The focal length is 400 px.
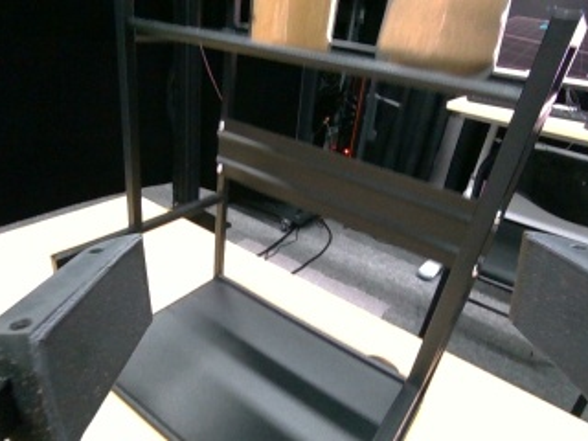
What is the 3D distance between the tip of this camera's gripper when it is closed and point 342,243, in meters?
1.833

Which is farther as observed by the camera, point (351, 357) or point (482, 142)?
point (482, 142)

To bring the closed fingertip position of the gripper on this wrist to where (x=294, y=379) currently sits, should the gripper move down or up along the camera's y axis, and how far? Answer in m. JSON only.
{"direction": "down", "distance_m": 0.137}

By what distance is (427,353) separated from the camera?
26.8cm

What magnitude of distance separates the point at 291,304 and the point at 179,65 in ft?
4.279

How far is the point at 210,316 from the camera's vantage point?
0.413 m

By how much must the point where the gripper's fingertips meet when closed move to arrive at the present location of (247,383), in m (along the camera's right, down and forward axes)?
(-0.050, 0.136, 0.236)

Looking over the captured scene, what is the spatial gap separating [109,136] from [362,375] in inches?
58.24

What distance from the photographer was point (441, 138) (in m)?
1.910

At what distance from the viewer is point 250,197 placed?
2010 millimetres

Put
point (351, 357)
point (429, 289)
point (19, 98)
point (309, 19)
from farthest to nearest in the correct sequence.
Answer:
point (429, 289) → point (19, 98) → point (351, 357) → point (309, 19)

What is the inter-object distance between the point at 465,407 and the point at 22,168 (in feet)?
4.999

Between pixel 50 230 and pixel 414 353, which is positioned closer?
pixel 414 353

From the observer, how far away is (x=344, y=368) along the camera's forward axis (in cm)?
37.9

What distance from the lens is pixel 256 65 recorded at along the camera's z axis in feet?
5.427

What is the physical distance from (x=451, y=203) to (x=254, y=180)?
18.1cm

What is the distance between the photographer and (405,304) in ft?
5.160

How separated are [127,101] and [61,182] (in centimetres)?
135.6

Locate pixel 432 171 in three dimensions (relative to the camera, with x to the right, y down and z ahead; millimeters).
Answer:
(697, -245, 2006)

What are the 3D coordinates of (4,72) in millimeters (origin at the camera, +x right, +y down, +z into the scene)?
(-886, -454, 1213)

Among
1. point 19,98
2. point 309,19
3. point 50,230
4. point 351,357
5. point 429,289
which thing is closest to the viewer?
point 309,19

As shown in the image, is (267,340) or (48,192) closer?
(267,340)

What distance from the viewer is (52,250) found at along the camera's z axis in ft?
1.653

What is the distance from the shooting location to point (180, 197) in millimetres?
1713

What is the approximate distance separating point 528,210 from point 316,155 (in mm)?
1075

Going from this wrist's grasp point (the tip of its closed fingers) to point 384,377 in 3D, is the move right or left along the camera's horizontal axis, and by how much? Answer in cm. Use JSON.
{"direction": "right", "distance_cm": 7.8}

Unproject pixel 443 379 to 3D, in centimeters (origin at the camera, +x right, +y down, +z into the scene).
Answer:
(14.5, 15.4, 38.5)
